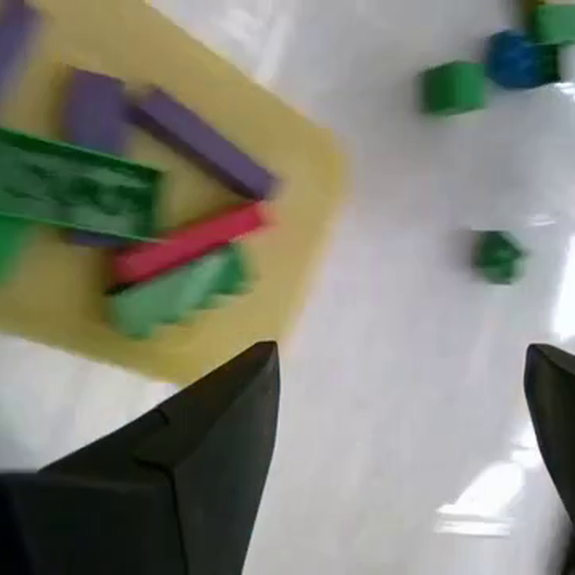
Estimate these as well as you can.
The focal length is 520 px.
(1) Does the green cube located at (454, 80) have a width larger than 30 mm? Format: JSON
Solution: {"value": true}
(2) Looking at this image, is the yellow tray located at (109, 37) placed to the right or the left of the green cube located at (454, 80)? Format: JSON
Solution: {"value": "left"}
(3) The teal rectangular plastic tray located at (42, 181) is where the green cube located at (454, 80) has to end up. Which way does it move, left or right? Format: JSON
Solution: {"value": "left"}
